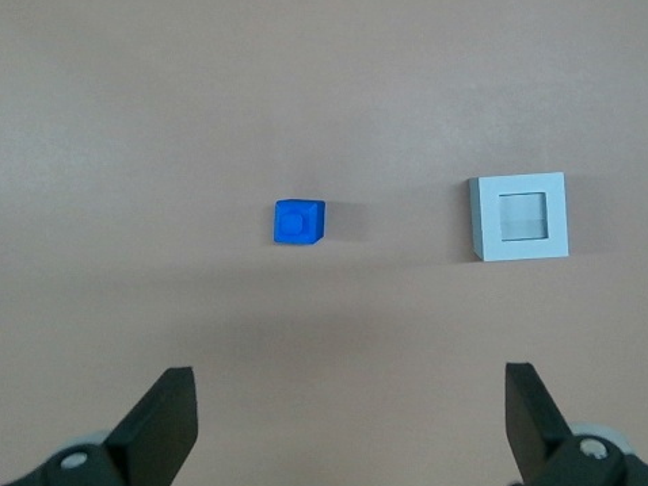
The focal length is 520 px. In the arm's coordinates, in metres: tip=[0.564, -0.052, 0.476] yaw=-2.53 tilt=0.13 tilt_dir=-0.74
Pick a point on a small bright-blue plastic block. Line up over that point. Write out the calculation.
Small bright-blue plastic block: at (298, 218)
Going straight down, the gripper lands at: (394, 226)
Error right in the image ~ -0.101 m
Error up in the image ~ 0.017 m
Image right, in the arm's axes = (cos(yaw), sin(yaw)) = (cos(-2.53), sin(-2.53)) = (-0.819, -0.574)
Image up, in the arm's axes = (-sin(yaw), cos(yaw)) = (0.574, -0.819)
Move = error right * image right + error up * image up = -0.101 * (-0.819, -0.574) + 0.017 * (0.574, -0.819) = (0.092, 0.044) m
New position = tip + move = (0.564, -0.052) + (0.092, 0.044) = (0.656, -0.008) m
Length of the move = sqrt(0.092**2 + 0.044**2) = 0.102 m
Lined up already (within 0.02 m)? 0.102 >= 0.02, so no
